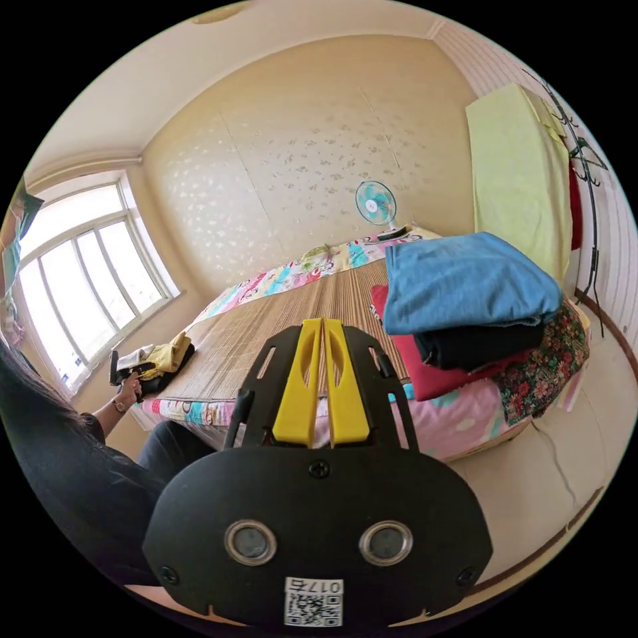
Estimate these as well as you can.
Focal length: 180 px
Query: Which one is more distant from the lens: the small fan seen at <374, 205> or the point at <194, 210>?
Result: The point at <194, 210>
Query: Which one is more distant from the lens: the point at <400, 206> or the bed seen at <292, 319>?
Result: The point at <400, 206>
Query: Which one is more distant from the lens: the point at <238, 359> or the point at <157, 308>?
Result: The point at <157, 308>
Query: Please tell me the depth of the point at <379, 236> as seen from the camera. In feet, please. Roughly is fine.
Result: 4 ft
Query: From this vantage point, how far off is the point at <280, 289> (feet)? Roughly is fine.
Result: 4 ft
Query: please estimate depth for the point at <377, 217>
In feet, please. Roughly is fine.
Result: 4 ft
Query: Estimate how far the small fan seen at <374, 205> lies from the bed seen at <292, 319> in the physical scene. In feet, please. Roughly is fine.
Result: 4 ft
